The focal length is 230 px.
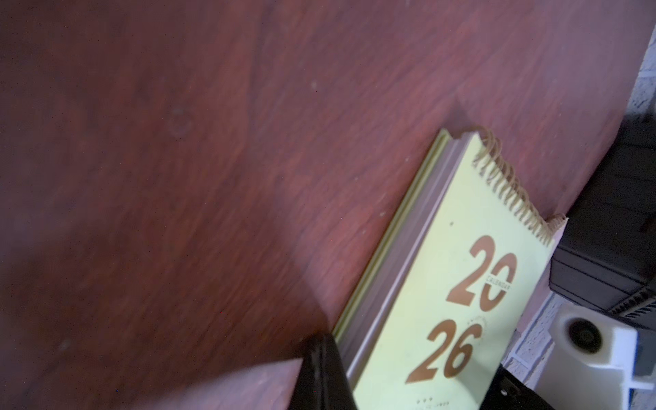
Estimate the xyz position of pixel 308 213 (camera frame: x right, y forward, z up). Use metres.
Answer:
(-0.005, 0.068, -0.002)

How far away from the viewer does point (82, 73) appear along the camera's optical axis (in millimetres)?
37

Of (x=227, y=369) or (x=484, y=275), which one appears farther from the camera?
(x=484, y=275)

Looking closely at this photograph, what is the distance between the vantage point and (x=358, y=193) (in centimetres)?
7.6

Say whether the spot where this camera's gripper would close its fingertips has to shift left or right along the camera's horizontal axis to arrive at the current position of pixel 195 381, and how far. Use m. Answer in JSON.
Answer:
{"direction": "left", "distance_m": 0.038}

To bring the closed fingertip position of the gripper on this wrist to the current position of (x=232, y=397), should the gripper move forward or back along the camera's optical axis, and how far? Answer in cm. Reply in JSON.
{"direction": "back", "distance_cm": 1.7}

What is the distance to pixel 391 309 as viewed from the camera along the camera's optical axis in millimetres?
89

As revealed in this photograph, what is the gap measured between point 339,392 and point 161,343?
0.049 m

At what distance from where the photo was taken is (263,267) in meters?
0.066

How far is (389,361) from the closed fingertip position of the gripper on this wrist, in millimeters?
31

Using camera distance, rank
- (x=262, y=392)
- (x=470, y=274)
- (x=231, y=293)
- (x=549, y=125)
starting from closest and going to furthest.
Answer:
(x=231, y=293)
(x=262, y=392)
(x=470, y=274)
(x=549, y=125)

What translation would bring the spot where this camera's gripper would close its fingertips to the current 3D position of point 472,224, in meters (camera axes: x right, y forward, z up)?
(0.067, 0.010, 0.043)

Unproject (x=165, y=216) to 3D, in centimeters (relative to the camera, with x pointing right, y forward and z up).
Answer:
(-3.4, 4.9, -0.2)

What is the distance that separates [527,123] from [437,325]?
0.114 metres

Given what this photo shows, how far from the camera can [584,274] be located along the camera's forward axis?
12.65 inches

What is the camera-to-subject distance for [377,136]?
0.236ft

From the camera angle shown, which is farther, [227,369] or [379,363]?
[379,363]

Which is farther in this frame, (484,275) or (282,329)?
(484,275)

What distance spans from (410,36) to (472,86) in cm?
4.0

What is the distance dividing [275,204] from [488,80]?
9.8cm

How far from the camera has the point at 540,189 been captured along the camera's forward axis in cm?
17.9

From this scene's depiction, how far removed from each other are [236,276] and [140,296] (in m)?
0.021

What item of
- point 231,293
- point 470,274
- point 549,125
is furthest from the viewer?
point 549,125

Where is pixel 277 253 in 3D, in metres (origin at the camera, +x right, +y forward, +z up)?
(-0.014, 0.067, -0.012)

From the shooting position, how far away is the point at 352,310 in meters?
0.095

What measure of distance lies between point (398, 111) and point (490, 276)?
117 millimetres

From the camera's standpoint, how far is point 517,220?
0.431 feet
